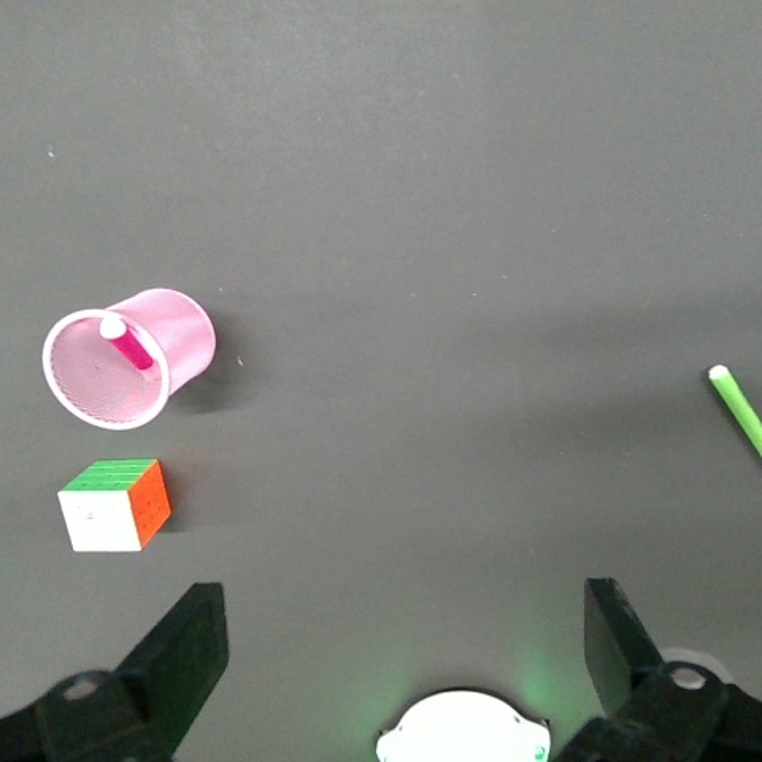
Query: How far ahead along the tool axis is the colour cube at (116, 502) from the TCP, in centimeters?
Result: Roughly 34.4 centimeters
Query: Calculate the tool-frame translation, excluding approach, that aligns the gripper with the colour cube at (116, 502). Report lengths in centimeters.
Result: Left 26.7 centimeters, down 6.4 centimeters
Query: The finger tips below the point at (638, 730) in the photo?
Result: No
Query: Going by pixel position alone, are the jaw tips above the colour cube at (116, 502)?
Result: No
